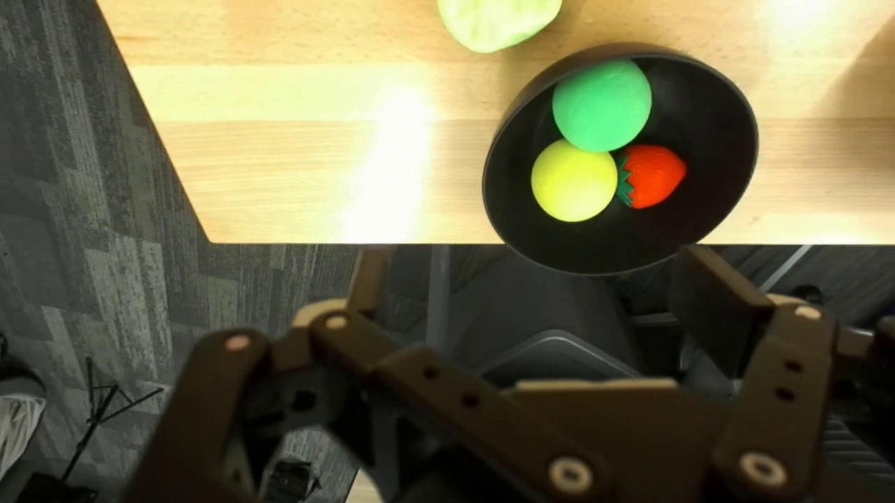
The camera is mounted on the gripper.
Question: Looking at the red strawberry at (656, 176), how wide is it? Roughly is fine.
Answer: 4 centimeters or so.

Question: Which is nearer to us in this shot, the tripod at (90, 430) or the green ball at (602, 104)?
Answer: The closer one is the green ball.

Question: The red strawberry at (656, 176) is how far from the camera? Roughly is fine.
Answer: Roughly 35 centimeters.

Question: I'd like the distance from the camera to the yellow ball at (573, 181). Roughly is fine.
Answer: 34 centimeters.

